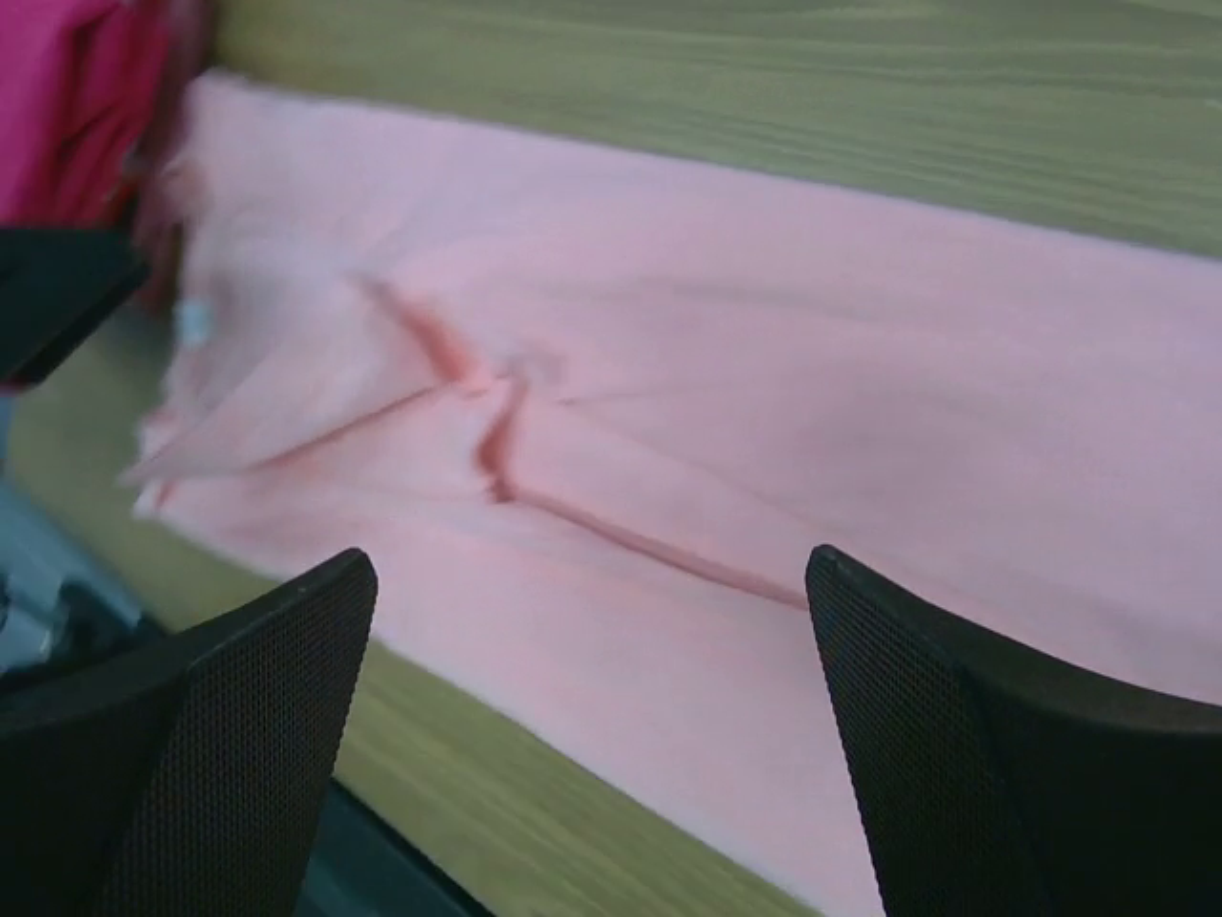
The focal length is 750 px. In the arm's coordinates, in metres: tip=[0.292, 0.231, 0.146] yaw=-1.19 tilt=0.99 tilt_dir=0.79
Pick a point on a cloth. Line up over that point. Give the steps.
Cloth: pixel (587, 383)
Spot straight below the gripper: (793, 516)
Offset right in the picture ≈ -0.083 m
Offset up in the picture ≈ 0.051 m
Picture right, in the arm's axes = (cos(yaw), sin(yaw)) = (cos(-1.19), sin(-1.19)) = (0.372, -0.928)
Picture up, in the arm's axes = (-sin(yaw), cos(yaw)) = (0.928, 0.372)
Move = offset right × picture right + offset up × picture up = -0.083 × (0.372, -0.928) + 0.051 × (0.928, 0.372) = (0.016, 0.096) m
Target = tip + move = (0.292, 0.231) + (0.016, 0.096) = (0.308, 0.327) m
Length of the move = √(0.016² + 0.096²) = 0.097 m
Already lined up (within 0.02 m)? 0.097 ≥ 0.02, so no
